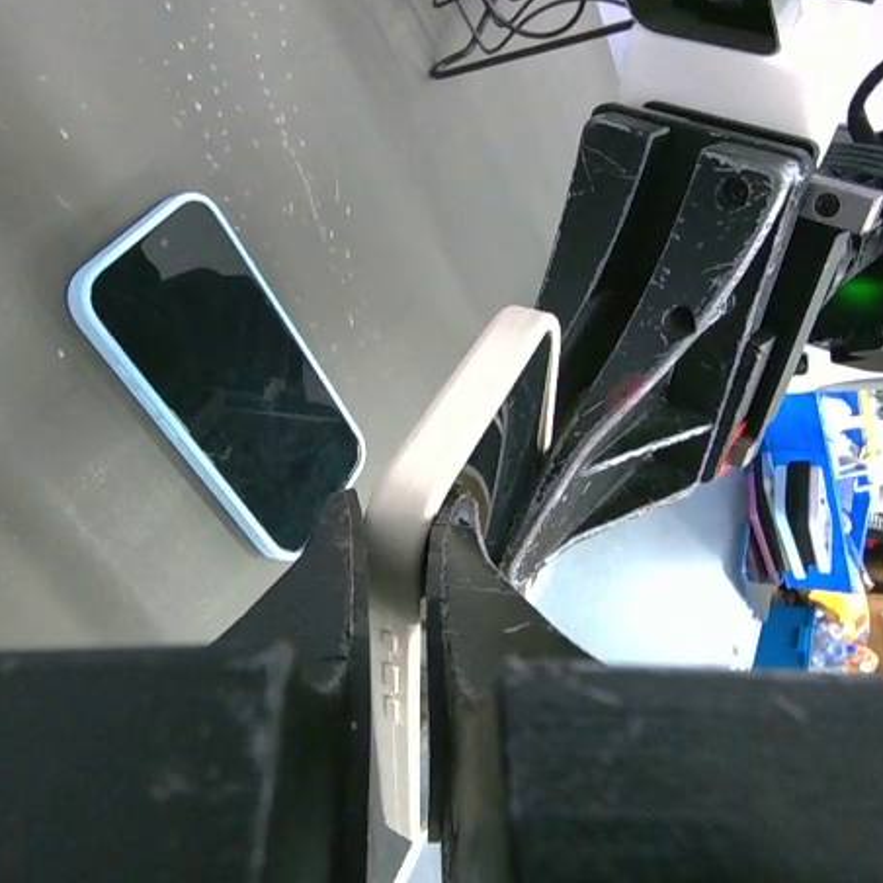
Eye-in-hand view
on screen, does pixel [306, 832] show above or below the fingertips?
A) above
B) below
B
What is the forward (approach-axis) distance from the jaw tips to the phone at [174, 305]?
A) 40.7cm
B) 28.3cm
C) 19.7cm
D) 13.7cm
D
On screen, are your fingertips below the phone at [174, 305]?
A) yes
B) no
A
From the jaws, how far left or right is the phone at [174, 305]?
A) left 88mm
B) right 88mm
A
